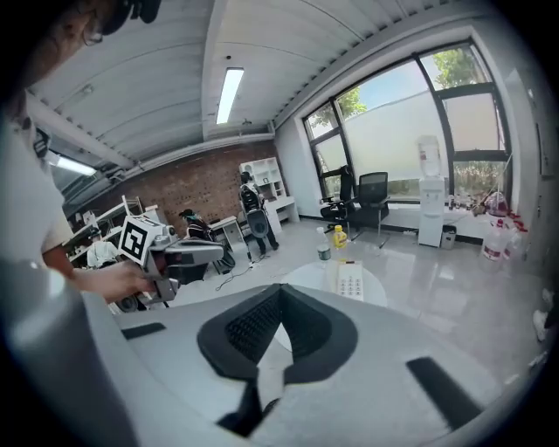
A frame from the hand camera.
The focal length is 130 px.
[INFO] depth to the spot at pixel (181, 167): 264.8 centimetres
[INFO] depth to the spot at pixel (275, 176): 360.8 centimetres
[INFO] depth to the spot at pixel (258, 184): 345.4 centimetres
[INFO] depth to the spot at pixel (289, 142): 316.6 centimetres
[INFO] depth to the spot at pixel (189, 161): 272.7 centimetres
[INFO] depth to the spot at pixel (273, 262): 211.6 centimetres
